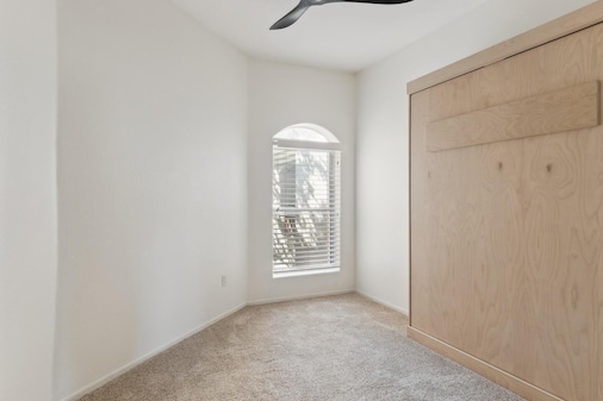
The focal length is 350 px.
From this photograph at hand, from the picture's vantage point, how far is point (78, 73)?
6.40 feet

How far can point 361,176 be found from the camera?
4.31 meters

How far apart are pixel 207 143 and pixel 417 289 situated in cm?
222

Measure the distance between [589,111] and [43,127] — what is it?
2.74m

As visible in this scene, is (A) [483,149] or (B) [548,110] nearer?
(B) [548,110]

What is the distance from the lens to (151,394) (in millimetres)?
2047

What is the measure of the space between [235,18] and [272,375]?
9.39ft

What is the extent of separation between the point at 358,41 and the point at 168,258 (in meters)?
2.74

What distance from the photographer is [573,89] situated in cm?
188

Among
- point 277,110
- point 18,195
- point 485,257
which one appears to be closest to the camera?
point 18,195

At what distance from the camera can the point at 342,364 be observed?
2.52 meters

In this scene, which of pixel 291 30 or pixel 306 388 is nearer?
pixel 306 388

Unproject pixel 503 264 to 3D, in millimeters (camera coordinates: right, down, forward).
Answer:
(1248, 399, 2252)

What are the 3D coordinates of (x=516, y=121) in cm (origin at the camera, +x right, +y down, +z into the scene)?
(127, -47, 215)

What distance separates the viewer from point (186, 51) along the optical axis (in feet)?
9.41

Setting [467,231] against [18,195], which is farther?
[467,231]

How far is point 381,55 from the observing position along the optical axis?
12.7ft

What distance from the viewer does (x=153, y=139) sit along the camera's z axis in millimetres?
2512

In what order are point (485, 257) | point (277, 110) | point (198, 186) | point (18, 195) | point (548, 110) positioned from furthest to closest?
1. point (277, 110)
2. point (198, 186)
3. point (485, 257)
4. point (548, 110)
5. point (18, 195)

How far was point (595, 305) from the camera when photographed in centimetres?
183

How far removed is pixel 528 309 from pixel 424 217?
3.07ft

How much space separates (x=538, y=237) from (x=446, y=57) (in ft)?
6.20

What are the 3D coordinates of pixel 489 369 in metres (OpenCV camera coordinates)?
(1.20, 1.09, 2.34)
